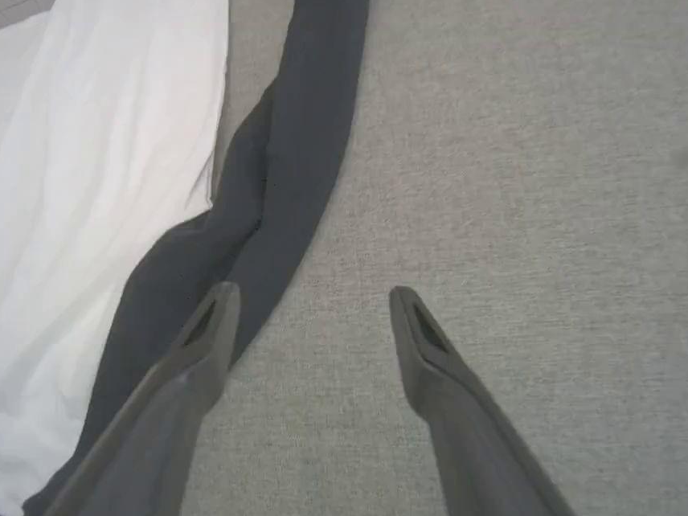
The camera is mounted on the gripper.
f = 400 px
Determine whether the surface at (x=506, y=470) or the surface at (x=186, y=111) is closer to the camera. Return JSON.

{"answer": "surface at (x=506, y=470)"}

Can you tell me which is farther away, the surface at (x=45, y=265) or the surface at (x=258, y=415)? Return JSON.

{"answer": "surface at (x=45, y=265)"}

Range to the surface at (x=564, y=250), in cm? Return JSON.

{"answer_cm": 18.3}

Depth of the surface at (x=327, y=301) from the viewer, in cm? Return JSON.

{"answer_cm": 19.0}

